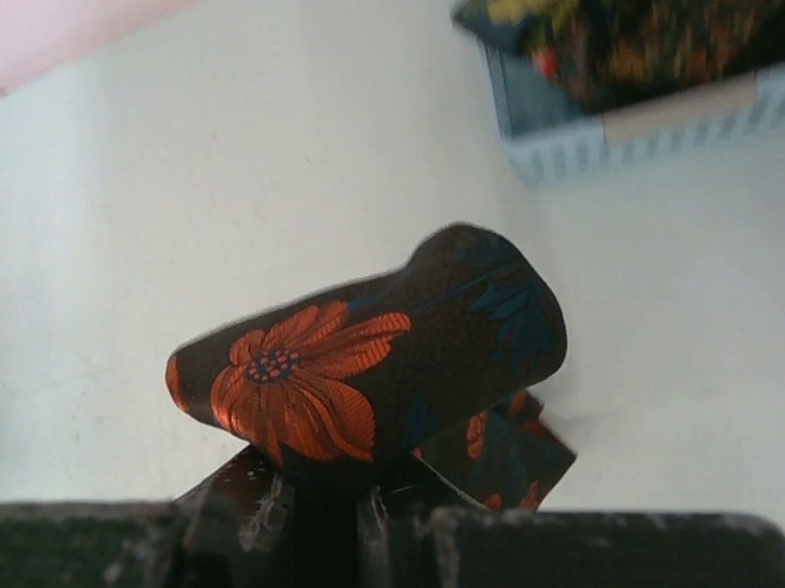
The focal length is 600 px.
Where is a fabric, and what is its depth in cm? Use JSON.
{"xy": [343, 377], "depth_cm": 9.5}
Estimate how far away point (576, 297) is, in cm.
43.0
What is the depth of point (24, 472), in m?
0.62
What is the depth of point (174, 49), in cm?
65.1
